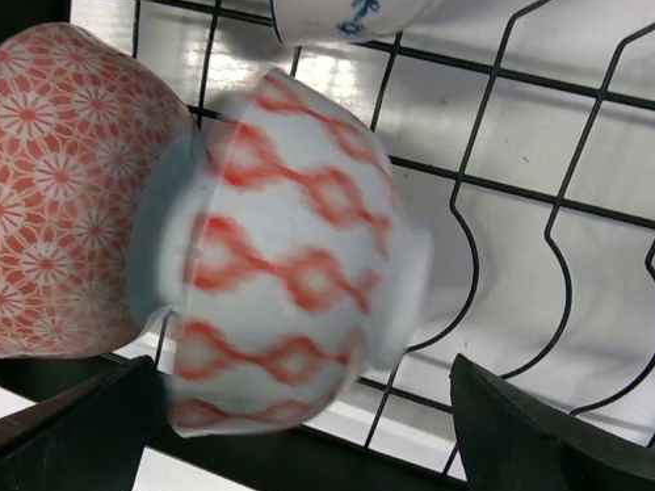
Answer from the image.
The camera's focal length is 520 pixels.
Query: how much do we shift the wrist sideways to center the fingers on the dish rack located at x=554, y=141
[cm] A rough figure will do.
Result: right: 9 cm
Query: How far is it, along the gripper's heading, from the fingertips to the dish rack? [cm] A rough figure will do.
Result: 9 cm
